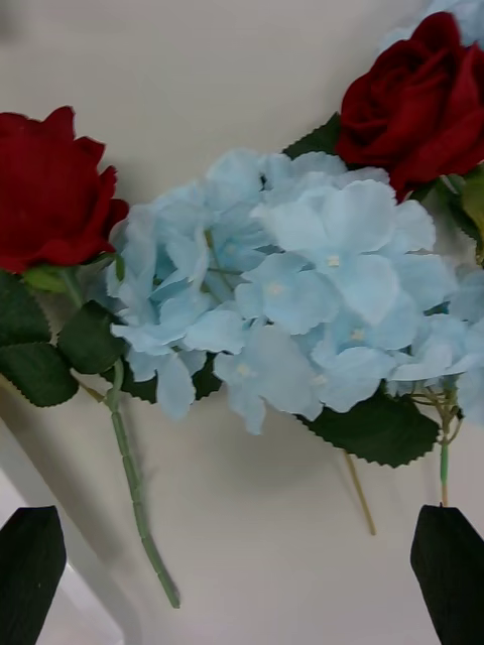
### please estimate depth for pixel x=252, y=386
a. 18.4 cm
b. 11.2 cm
a

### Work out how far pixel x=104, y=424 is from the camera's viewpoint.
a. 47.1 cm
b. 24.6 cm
b

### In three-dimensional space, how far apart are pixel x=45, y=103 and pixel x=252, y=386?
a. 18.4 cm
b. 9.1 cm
a

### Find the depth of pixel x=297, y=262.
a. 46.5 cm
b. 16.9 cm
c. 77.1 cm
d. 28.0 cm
b

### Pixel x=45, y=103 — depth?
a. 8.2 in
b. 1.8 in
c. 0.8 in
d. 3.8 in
a

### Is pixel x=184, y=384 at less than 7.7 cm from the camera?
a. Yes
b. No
b

